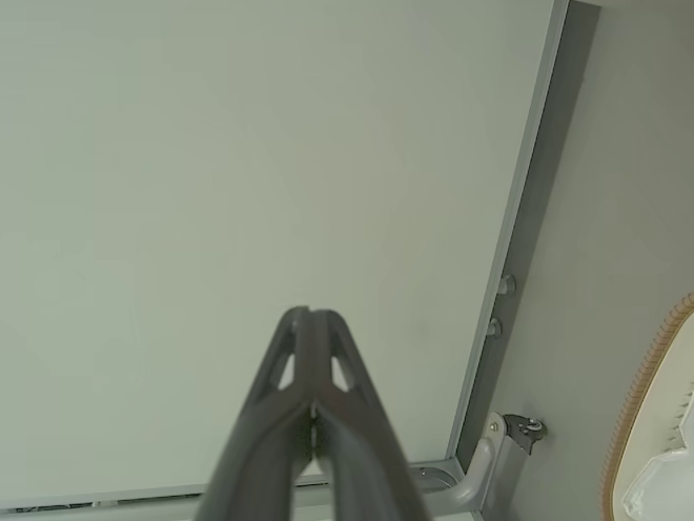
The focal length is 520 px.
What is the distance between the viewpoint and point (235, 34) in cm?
63.8

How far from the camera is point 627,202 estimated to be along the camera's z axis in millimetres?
693

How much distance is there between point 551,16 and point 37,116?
641 mm

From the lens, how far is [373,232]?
789 millimetres

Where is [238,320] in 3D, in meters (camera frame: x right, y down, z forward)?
(-0.171, 0.092, 0.801)

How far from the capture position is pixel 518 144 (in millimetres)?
769

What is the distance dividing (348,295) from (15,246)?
0.482m

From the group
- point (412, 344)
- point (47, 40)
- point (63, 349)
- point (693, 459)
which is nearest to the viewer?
point (693, 459)

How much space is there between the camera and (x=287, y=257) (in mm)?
777

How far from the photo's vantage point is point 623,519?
49.8 centimetres

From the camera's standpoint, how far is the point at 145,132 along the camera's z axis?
0.656m

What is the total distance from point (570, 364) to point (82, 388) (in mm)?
761

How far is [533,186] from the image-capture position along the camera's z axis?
0.901 m

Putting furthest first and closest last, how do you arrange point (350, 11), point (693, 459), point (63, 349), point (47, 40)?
point (63, 349), point (350, 11), point (47, 40), point (693, 459)

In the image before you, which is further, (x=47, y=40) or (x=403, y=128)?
(x=403, y=128)

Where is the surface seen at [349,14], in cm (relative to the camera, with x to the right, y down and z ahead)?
(0.1, -29.3, 65.4)

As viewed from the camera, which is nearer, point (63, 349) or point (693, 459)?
point (693, 459)

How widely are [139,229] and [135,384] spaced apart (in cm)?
26.6

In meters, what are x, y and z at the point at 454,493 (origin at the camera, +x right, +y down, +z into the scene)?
(0.200, 0.427, 0.935)

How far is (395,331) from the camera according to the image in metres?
0.885

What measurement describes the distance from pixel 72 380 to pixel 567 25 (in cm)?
90.6

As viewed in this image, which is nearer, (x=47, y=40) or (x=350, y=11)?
(x=47, y=40)

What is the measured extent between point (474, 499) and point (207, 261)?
0.643 m
